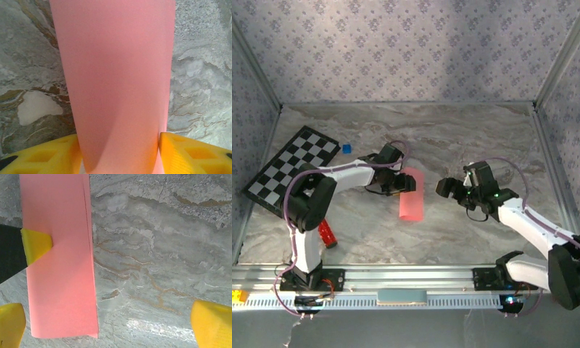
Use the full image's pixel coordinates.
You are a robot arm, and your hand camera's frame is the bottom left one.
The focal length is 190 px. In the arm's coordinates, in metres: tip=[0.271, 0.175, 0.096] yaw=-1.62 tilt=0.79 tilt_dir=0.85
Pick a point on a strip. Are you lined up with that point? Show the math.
Strip: at (64, 288)
Going straight down, the gripper lands at: (168, 282)
Gap right in the picture ≈ -0.109 m
Gap up in the picture ≈ -0.014 m
Picture right, in the arm's axes = (cos(yaw), sin(yaw)) = (cos(-1.62), sin(-1.62)) = (-0.049, -0.999)
Picture up, in the arm's axes = (-sin(yaw), cos(yaw)) = (0.999, -0.049)
Move = gap right × picture right + gap up × picture up = -0.109 × (-0.049, -0.999) + (-0.014) × (0.999, -0.049) = (-0.009, 0.110) m
Goal = tip + move = (0.271, 0.175) + (-0.009, 0.110) = (0.262, 0.285) m
Length of the move = √((-0.009)² + 0.110²) = 0.110 m
Lined up (within 0.02 m)? 0.110 ≥ 0.02, so no
